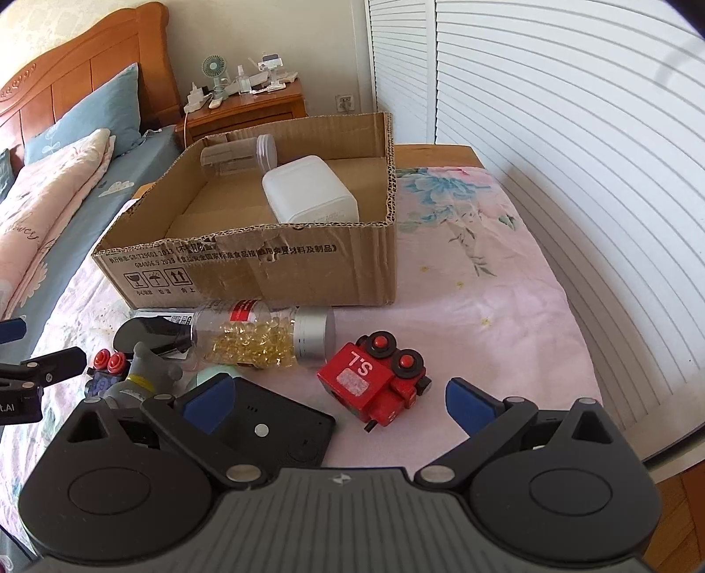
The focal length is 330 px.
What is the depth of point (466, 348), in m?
0.216
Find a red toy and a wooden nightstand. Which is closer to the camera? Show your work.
Red toy: at (375, 378), depth ~ 18.2 cm
Wooden nightstand: at (238, 112), depth ~ 96.2 cm
Comparison: 18.2 < 96.2
Closer to the camera: red toy
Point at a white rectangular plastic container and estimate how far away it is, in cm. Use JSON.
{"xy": [304, 191], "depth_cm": 26.1}
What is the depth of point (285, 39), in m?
1.066
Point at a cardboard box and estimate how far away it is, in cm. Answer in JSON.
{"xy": [155, 265], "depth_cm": 22.5}
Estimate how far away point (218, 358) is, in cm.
21.2
